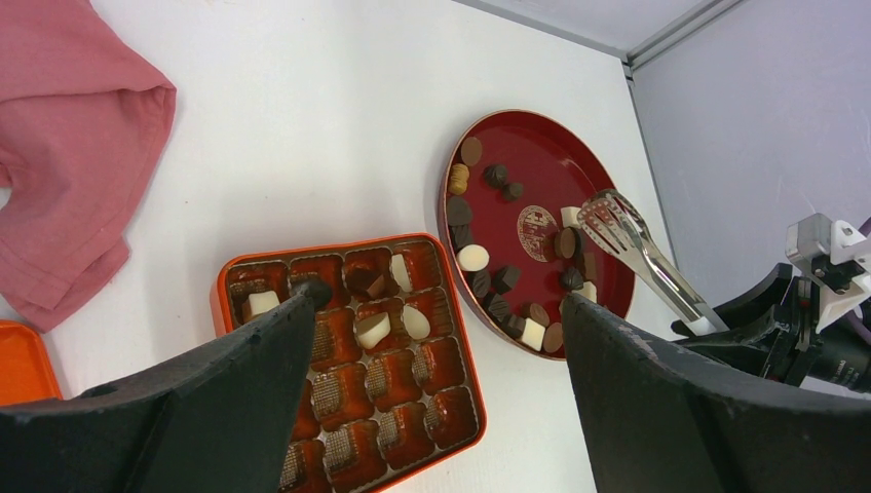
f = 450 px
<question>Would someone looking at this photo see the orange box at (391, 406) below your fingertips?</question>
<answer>yes</answer>
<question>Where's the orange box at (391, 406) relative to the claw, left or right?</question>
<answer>left</answer>
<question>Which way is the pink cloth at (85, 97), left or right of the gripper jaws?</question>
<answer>left</answer>
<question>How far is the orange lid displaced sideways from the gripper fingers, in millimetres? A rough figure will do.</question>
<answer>250mm to the left</answer>
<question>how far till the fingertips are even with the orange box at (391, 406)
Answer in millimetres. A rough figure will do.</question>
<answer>about 47mm</answer>
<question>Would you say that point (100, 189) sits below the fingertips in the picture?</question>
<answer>no</answer>
